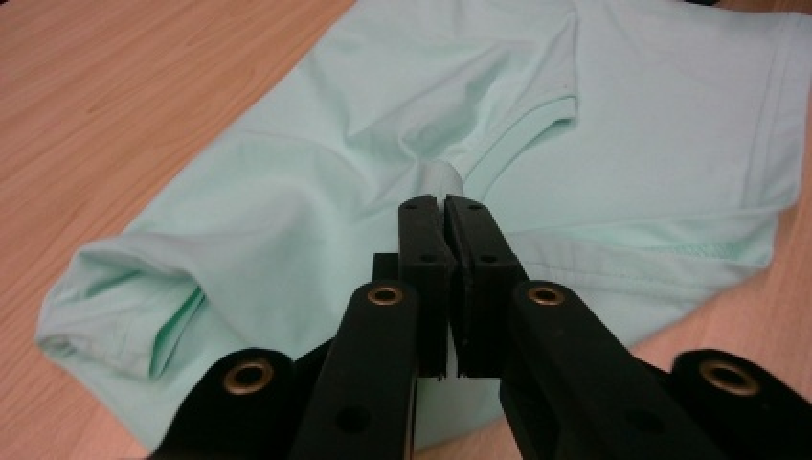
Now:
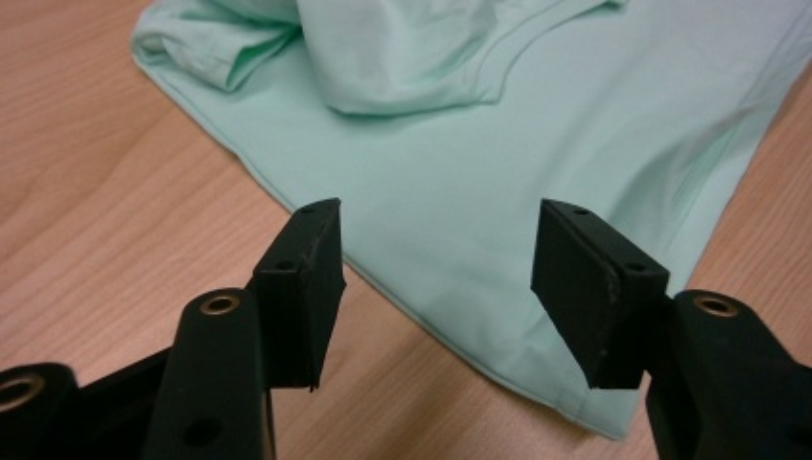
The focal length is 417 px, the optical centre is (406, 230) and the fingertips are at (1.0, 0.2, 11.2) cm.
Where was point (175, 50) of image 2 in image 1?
[84, 349]
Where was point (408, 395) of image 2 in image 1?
out of view
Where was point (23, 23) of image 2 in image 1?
out of view
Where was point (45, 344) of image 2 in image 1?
out of view
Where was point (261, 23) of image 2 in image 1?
[173, 277]
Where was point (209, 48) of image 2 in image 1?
[122, 340]
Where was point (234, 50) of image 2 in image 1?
[151, 337]
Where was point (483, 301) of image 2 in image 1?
out of view
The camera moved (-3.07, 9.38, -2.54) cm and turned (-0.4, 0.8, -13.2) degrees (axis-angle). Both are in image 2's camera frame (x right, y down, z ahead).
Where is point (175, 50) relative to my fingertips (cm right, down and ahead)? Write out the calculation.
In image 1: (84, 349)
Lens distortion: small
Corrected for the turn = (84, 349) rotated by (0.4, -0.8, 13.2) degrees = (56, 269)
Disparity in y = 269 - 50 = 219 px
Pixels from centre = 269 - 230 = 39 px
Depth = (focal length * move down - pixels from centre * move ahead) / disparity = (417 * 9.38 - 39 * (-2.54)) / 219 = (3911.46 - (-99.06)) / 219 = 4010.52 / 219 = 18.3 cm
Right of the camera = (x - centre x) * depth / focal length = (175 - 406) * 18.3 / 417 = -10.1 cm
Down from the camera = (y - centre y) * depth / focal length = (50 - 230) * 18.3 / 417 = -7.9 cm
From the fingertips = (right, down, depth) - fingertips = (-10.1, -7.9, 18.3) - (1.0, 0.2, 11.2) = (-11.1, -8.1, 7.1) cm
Between the fingers? no
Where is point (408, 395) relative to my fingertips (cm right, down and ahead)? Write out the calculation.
In image 1: out of view, so can't triangulate
Depth by eye ≈ 12.9 cm
Right of the camera = (x - centre x) * depth / focal length = (408 - 406) * 12.9 / 417 = 0.1 cm
Down from the camera = (y - centre y) * depth / focal length = (395 - 230) * 12.9 / 417 = 5.1 cm
From the fingertips = (right, down, depth) - fingertips = (0.1, 5.1, 12.9) - (1.0, 0.2, 11.2) = (-0.9, 4.9, 1.7) cm
Between the fingers? no
